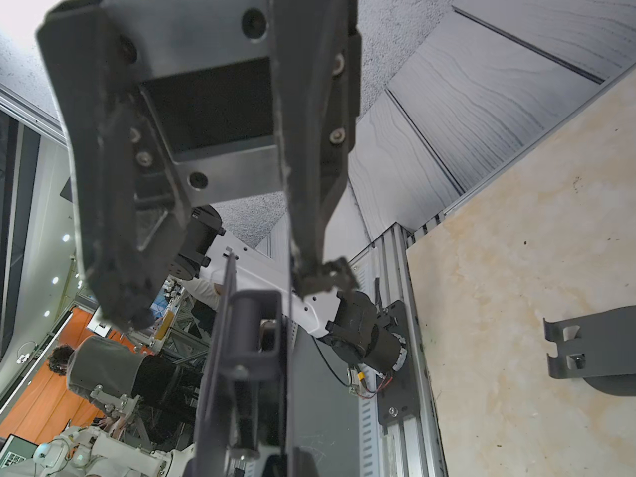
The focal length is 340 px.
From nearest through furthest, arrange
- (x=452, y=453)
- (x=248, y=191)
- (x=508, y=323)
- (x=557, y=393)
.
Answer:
(x=248, y=191) < (x=557, y=393) < (x=452, y=453) < (x=508, y=323)

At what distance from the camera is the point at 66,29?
0.07m

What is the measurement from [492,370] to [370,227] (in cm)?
39.4

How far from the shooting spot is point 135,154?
99 mm

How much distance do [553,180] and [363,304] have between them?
30.2cm

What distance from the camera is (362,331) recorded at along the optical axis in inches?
18.32

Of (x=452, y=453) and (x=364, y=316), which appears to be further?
(x=364, y=316)

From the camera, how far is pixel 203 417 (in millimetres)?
78

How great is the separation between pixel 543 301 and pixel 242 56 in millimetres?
442

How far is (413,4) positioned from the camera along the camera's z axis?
52.6cm

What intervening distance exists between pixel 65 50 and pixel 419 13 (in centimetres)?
56.6

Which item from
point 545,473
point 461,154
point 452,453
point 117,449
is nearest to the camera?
point 545,473

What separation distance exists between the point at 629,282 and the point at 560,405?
5.25 inches

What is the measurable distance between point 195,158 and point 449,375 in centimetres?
44.9

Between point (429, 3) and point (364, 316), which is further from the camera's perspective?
point (429, 3)

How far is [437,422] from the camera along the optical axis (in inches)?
17.32

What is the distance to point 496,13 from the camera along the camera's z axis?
1.725 ft

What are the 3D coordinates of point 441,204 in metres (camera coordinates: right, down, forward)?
(0.244, -0.059, 0.706)

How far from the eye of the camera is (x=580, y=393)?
33.4cm

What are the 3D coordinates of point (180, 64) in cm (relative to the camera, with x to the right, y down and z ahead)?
(-3.8, -4.4, 9.3)

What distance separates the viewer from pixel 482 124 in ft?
2.00

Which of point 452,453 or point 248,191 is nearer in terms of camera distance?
point 248,191

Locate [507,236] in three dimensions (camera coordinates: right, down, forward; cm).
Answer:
(26.7, 0.1, 50.2)
